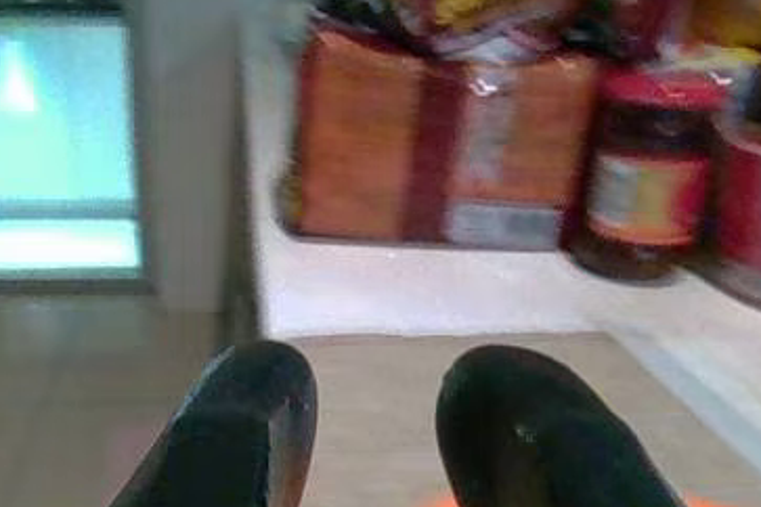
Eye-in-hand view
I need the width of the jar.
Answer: 62 millimetres
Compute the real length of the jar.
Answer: 115 millimetres
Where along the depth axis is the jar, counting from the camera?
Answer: 442 millimetres
